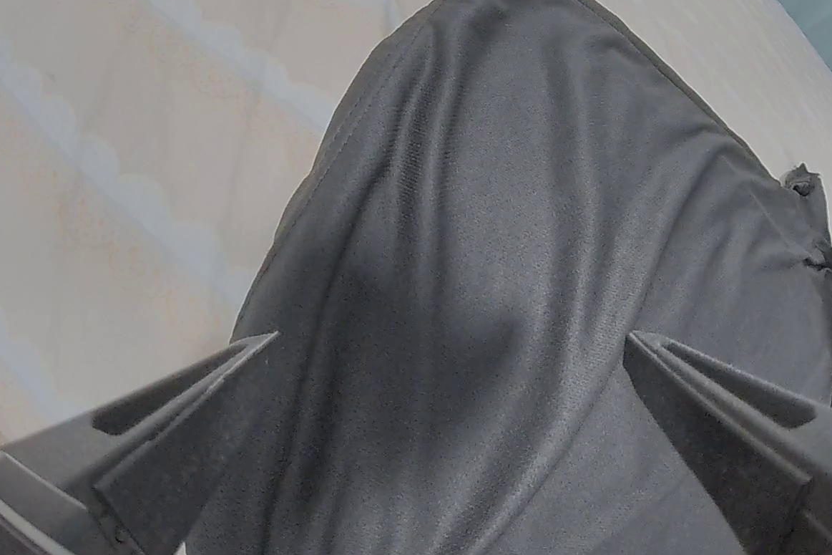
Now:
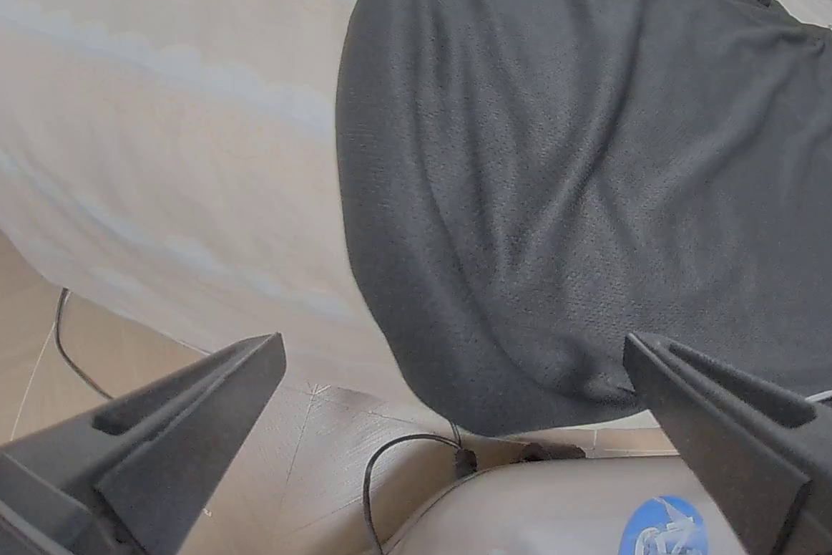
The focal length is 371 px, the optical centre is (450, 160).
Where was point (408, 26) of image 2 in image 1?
[289, 384]
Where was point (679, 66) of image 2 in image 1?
hidden
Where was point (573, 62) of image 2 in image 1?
[501, 425]
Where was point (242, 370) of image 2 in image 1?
on the gripper
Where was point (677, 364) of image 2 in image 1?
on the gripper
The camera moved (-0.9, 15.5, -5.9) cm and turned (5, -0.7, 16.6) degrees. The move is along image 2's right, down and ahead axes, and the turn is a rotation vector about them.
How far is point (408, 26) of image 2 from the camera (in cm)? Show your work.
In image 1: (289, 384)
Lens distortion: too large to triangulate
Estimated depth: about 15.9 cm
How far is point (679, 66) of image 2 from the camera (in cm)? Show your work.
In image 1: hidden, so can't triangulate
Estimated depth: about 20.9 cm
